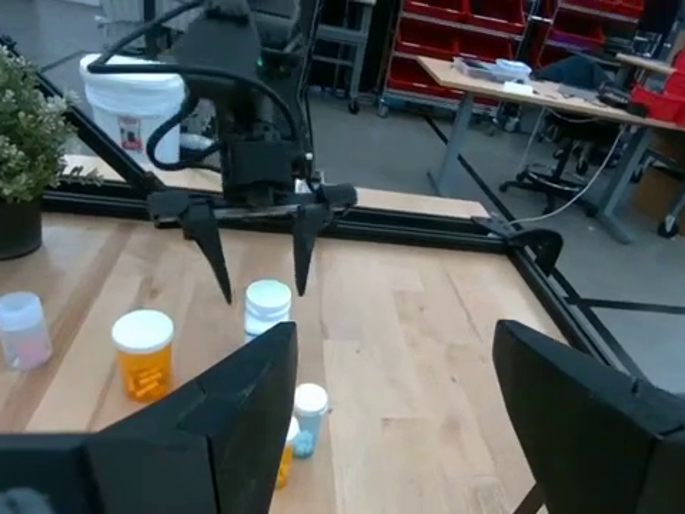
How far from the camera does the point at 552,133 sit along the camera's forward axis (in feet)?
9.99

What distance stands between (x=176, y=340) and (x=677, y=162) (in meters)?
3.48

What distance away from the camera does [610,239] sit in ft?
9.48

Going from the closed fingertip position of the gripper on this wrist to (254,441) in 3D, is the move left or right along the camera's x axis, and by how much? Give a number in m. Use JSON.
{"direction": "left", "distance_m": 0.027}

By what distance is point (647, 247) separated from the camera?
287.5cm

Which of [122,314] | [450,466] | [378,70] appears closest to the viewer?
[450,466]

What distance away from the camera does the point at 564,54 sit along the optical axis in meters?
4.13

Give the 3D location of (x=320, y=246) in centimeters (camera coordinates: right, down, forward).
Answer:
(-3.0, -1.5, 64.1)

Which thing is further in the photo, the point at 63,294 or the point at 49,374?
the point at 63,294

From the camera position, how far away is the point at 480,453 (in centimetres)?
39.7

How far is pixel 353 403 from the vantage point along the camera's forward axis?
1.376 feet

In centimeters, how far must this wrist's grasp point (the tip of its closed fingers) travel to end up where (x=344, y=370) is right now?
35.5

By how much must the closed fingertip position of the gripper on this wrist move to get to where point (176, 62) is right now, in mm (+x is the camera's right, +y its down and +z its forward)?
(-129, -156, 217)

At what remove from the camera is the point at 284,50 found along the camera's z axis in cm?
41.2

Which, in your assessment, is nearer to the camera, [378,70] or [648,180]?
[648,180]

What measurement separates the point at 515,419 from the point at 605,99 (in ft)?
10.07

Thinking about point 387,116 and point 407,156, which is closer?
point 407,156

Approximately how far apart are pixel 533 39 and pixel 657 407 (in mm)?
4688

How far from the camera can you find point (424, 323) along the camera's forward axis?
0.54m

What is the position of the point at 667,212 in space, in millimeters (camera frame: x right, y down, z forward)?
(2183, -302, 3050)

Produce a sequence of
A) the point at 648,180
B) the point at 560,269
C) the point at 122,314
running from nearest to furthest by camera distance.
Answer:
the point at 122,314
the point at 560,269
the point at 648,180

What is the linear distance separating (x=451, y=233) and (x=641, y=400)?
0.65 meters

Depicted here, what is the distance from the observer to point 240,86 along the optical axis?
0.34 m

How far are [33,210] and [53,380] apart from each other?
207mm

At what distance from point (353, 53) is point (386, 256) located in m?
4.00

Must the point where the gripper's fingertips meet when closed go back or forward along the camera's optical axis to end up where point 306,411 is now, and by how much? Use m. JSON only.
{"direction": "forward", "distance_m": 0.224}

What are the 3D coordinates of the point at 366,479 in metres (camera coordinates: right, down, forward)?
(0.019, 0.174, 0.359)
